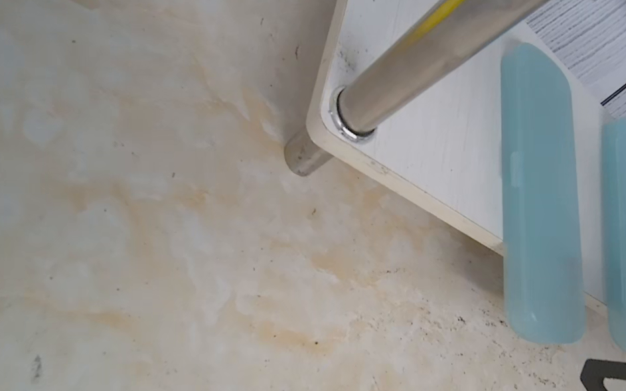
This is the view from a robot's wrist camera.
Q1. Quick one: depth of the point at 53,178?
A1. 23 cm

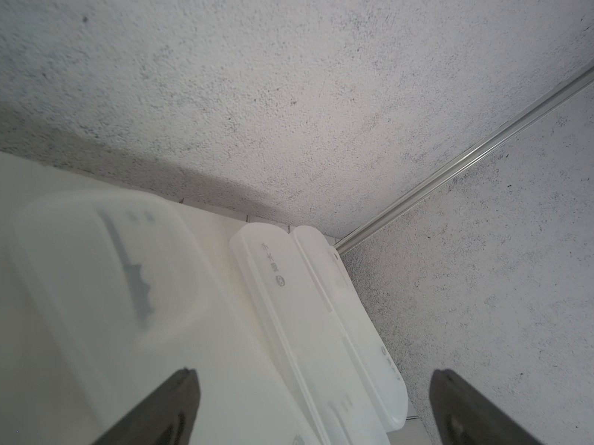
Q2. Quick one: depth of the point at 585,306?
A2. 47 cm

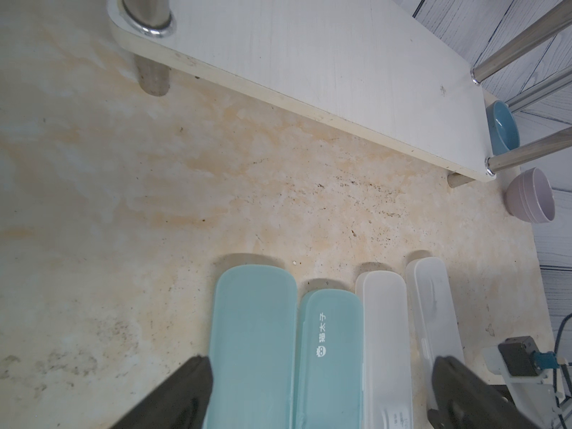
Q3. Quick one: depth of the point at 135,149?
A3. 22 cm

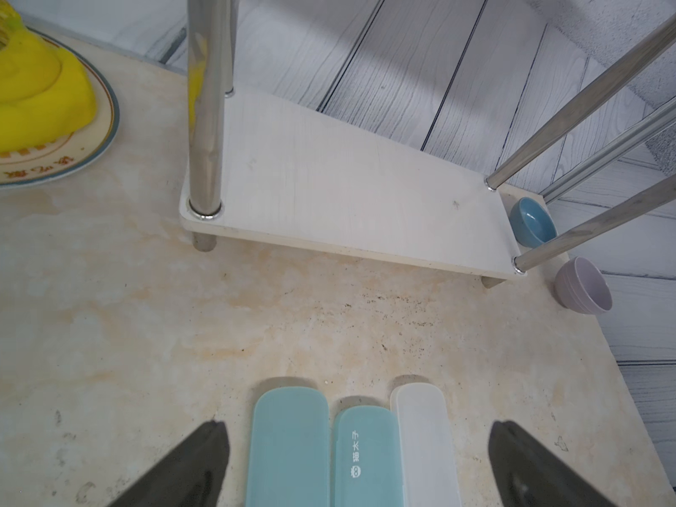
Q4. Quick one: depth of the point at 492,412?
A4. 38 cm

